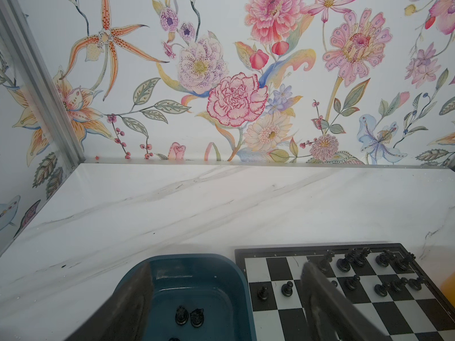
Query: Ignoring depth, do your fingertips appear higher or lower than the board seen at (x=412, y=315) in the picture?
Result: higher
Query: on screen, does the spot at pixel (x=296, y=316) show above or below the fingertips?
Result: below
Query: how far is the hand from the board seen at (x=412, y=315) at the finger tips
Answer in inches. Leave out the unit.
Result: 13.8
